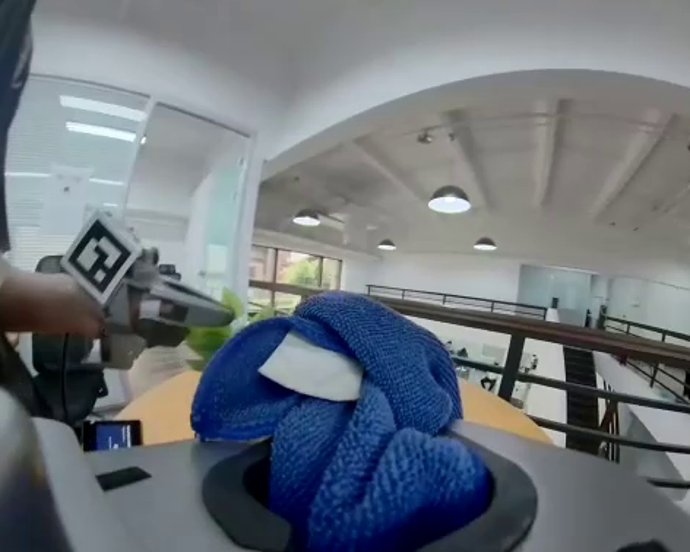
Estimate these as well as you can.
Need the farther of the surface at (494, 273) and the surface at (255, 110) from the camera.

the surface at (494, 273)

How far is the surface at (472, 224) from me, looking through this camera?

~5.77 m

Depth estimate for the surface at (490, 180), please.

~4.13 m

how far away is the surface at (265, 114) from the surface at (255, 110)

~0.11 m

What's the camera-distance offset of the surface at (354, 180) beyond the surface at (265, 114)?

~3.04 m

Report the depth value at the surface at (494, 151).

~3.22 m

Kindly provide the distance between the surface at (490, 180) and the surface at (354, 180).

~3.05 m

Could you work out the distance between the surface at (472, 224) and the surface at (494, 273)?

~1.58 m

